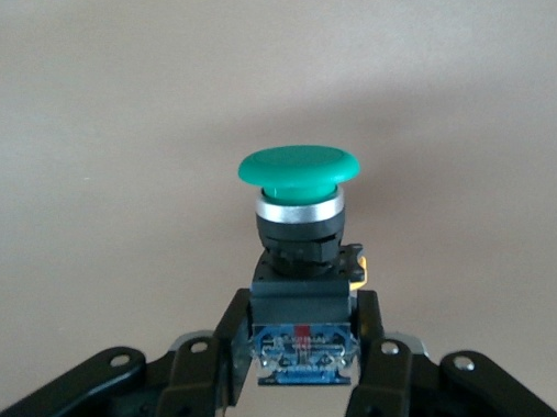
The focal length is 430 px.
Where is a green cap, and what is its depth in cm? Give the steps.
Pixel: (299, 170)
Edges: (238, 175), (356, 175)
Span in pixels = 356 − 238 = 118 px
Physical span ≈ 3.8 cm
Depth = focal length × physical span / span in pixels = 430 × 3.8 / 118 = 13.8 cm
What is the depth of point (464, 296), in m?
0.394
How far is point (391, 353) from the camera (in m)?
0.114
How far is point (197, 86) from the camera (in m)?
0.372
